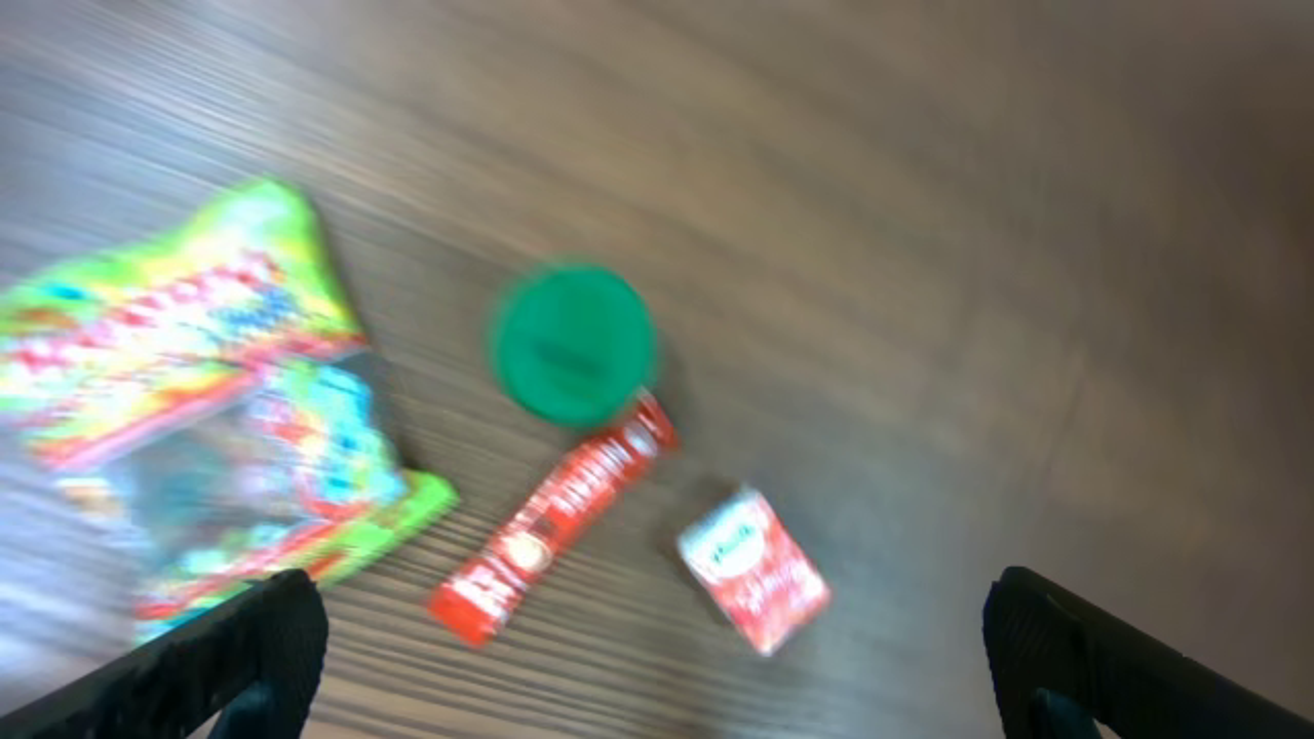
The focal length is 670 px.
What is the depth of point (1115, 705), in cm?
6.9
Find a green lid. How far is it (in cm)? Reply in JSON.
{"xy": [571, 329], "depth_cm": 27.0}
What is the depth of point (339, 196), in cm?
32.2
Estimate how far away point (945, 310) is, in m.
0.416
